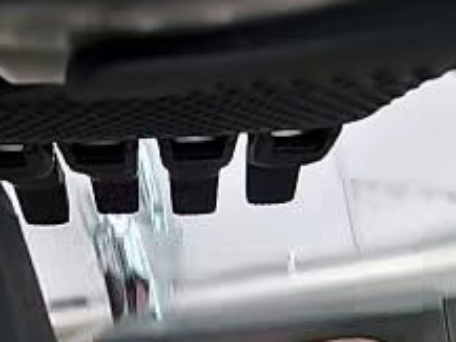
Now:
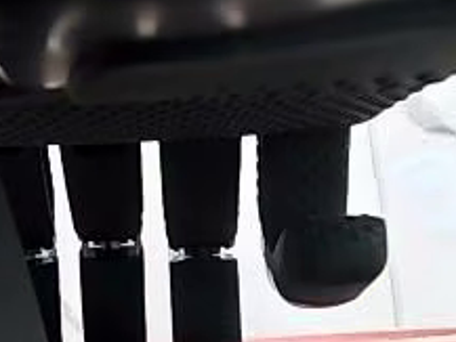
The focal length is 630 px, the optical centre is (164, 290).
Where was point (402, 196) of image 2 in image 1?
out of view
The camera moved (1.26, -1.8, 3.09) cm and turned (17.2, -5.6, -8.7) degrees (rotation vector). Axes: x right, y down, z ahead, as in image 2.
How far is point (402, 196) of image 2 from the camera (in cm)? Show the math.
Match in image 1: out of view, so can't triangulate
Depth ≈ 45.2 cm
